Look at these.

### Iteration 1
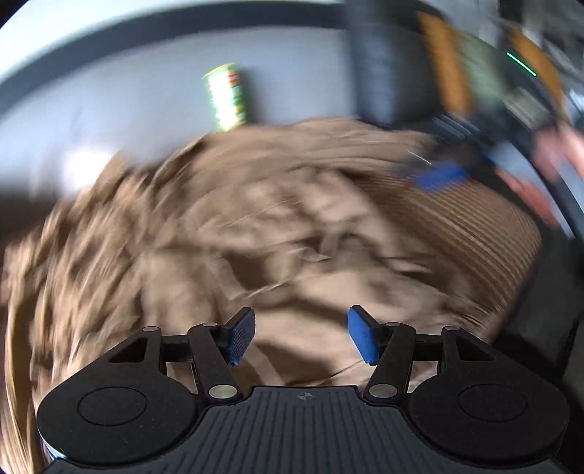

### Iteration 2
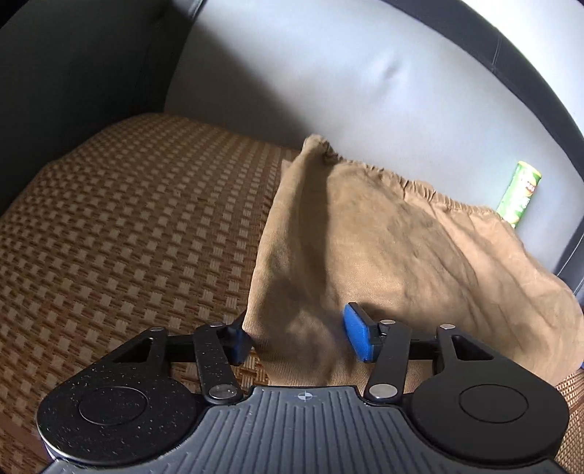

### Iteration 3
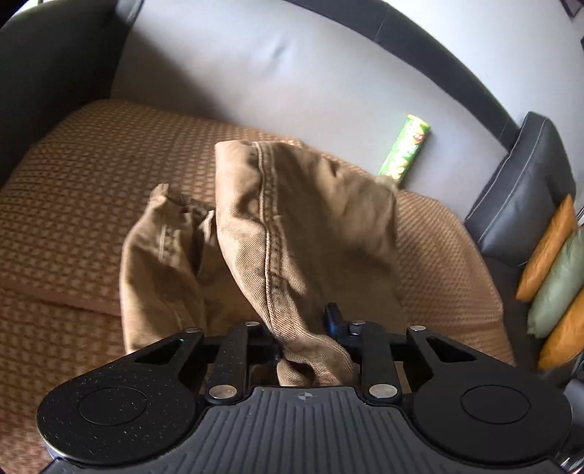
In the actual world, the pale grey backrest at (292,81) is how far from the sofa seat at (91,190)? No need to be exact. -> 48 cm
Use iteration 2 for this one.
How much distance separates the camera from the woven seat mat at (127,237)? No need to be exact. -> 19 cm
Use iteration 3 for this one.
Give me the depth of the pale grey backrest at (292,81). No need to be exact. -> 54 cm
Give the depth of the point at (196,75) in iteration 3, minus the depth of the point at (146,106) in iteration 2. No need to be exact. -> 12 cm
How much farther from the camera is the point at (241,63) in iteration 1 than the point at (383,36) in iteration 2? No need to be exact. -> 29 cm
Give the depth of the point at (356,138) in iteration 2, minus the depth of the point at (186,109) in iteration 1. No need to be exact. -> -16 cm
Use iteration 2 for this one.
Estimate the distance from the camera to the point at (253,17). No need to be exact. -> 32 cm
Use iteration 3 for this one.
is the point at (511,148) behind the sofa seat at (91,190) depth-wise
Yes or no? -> yes
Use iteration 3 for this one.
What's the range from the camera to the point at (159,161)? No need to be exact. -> 38 cm
